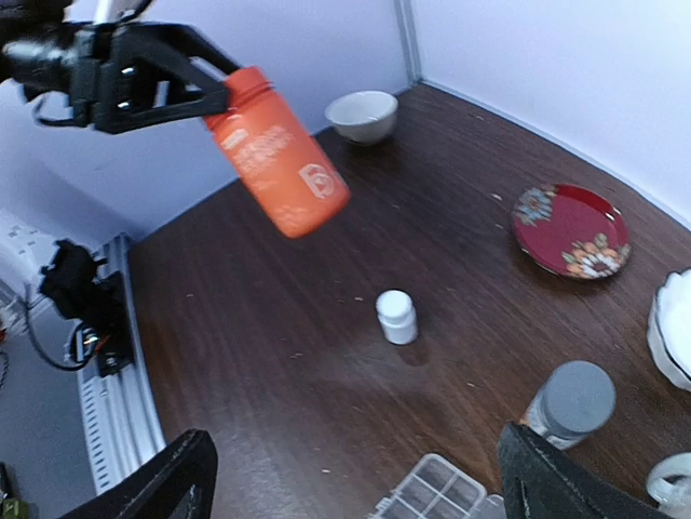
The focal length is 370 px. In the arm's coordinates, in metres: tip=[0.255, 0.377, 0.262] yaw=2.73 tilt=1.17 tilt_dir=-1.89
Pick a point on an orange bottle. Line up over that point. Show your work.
Orange bottle: pixel (294, 181)
Where the gripper would land: (415, 504)
Gap right in the image ~ -0.039 m
Gap up in the image ~ 0.155 m
Image right, in the arm's axes = (cos(yaw), sin(yaw)) = (cos(2.73), sin(2.73)) = (-0.916, 0.400)
Image up, in the arm's axes = (-sin(yaw), cos(yaw)) = (-0.400, -0.916)
Move = gap right * image right + gap up * image up = -0.039 * (-0.916, 0.400) + 0.155 * (-0.400, -0.916) = (-0.026, -0.158) m
Goal = tip + move = (0.255, 0.377) + (-0.026, -0.158) = (0.229, 0.219) m
Distance to move = sqrt((-0.026)**2 + (-0.158)**2) = 0.160 m
Lined up before moving (within 0.02 m)? 0.160 >= 0.02, so no
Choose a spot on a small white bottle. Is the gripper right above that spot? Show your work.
Small white bottle: pixel (396, 316)
Where the gripper would land: (415, 504)
Gap right in the image ~ 0.000 m
Gap up in the image ~ 0.163 m
Image right, in the arm's axes = (cos(yaw), sin(yaw)) = (cos(2.73), sin(2.73)) = (-0.916, 0.400)
Image up, in the arm's axes = (-sin(yaw), cos(yaw)) = (-0.400, -0.916)
Move = gap right * image right + gap up * image up = 0.000 * (-0.916, 0.400) + 0.163 * (-0.400, -0.916) = (-0.065, -0.149) m
Goal = tip + move = (0.255, 0.377) + (-0.065, -0.149) = (0.190, 0.228) m
Distance to move = sqrt((-0.065)**2 + (-0.149)**2) = 0.163 m
Lined up (within 0.02 m)? 0.163 >= 0.02, so no
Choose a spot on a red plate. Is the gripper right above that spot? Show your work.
Red plate: pixel (569, 229)
Where the gripper would land: (415, 504)
Gap right in the image ~ 0.228 m
Gap up in the image ~ 0.274 m
Image right, in the arm's axes = (cos(yaw), sin(yaw)) = (cos(2.73), sin(2.73)) = (-0.916, 0.400)
Image up, in the arm's axes = (-sin(yaw), cos(yaw)) = (-0.400, -0.916)
Move = gap right * image right + gap up * image up = 0.228 * (-0.916, 0.400) + 0.274 * (-0.400, -0.916) = (-0.318, -0.160) m
Goal = tip + move = (0.255, 0.377) + (-0.318, -0.160) = (-0.063, 0.217) m
Distance to move = sqrt((-0.318)**2 + (-0.160)**2) = 0.356 m
Lined up (within 0.02 m)? 0.356 >= 0.02, so no
